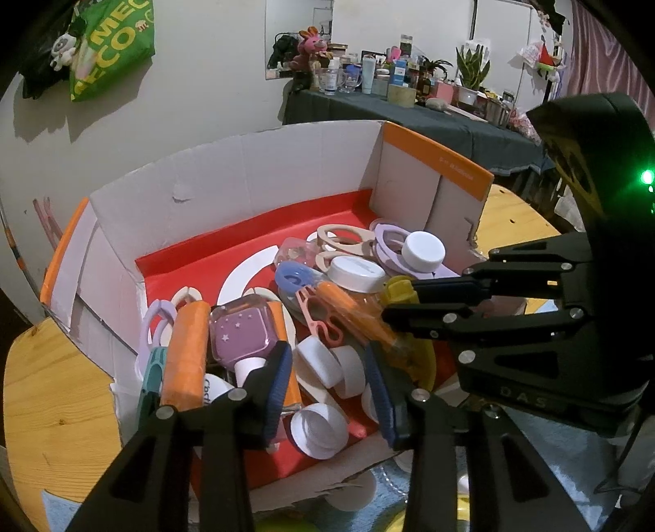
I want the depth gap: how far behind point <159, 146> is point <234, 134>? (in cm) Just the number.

14.8

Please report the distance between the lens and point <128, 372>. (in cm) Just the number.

12.6

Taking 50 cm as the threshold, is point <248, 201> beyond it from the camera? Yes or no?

No

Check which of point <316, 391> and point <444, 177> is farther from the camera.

point <444, 177>

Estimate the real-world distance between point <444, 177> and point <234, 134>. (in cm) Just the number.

100.3

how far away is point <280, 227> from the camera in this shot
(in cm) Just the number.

24.6

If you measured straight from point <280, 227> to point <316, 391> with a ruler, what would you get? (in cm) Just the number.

16.9

